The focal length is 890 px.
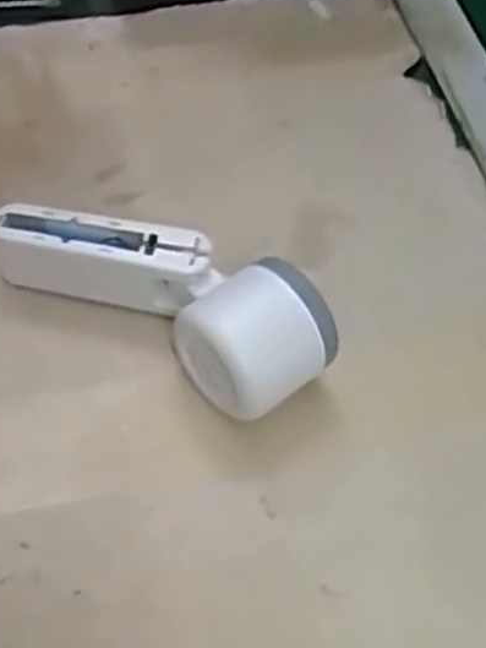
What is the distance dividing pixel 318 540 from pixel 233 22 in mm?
317

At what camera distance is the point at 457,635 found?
377mm

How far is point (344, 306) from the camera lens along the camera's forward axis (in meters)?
0.456

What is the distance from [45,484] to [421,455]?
0.565ft

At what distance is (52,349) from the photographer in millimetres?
422

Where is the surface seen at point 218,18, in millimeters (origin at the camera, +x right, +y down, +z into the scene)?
(-15, -186, 538)

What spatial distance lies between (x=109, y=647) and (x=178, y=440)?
94mm

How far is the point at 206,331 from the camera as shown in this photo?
0.382 metres

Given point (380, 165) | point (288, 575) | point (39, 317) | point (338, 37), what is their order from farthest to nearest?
point (338, 37)
point (380, 165)
point (39, 317)
point (288, 575)

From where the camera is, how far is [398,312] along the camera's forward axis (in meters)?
0.455

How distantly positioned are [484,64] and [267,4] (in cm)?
13.5

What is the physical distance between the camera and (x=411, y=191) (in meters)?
0.483

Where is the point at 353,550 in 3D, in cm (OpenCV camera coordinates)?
(4.7, 9.7, 39.0)

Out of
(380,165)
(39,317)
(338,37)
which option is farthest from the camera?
(338,37)

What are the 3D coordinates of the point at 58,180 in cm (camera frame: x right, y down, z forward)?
(-9.7, -7.5, 45.9)

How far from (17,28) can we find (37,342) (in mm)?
209

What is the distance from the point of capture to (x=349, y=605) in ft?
1.237

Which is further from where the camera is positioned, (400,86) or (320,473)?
(400,86)

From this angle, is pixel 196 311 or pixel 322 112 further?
pixel 322 112

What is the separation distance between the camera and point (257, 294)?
0.381m

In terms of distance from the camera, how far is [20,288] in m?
0.431

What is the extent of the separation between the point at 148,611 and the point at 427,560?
122mm

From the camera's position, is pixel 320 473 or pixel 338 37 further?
pixel 338 37
